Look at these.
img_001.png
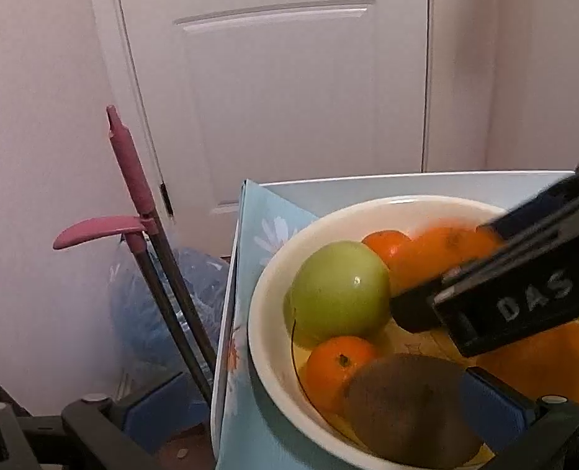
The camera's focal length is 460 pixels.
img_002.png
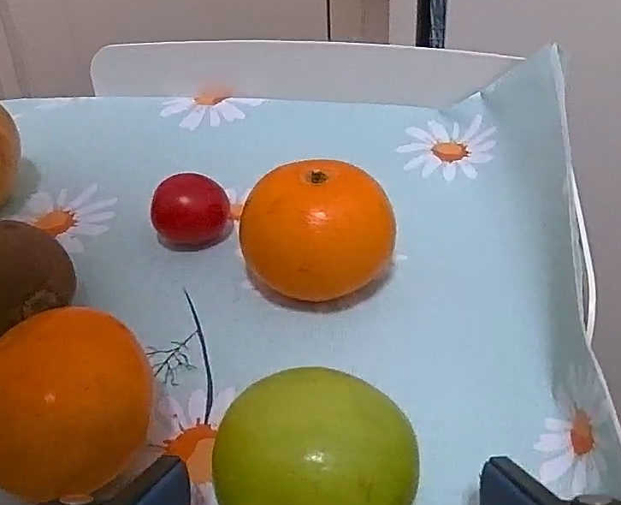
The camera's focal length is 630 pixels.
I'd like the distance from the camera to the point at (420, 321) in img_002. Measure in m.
0.231 metres
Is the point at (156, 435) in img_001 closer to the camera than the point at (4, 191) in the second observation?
yes
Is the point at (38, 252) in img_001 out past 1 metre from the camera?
no
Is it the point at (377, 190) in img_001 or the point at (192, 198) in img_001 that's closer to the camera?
the point at (377, 190) in img_001
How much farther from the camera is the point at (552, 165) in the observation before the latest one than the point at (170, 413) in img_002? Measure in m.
0.666 metres
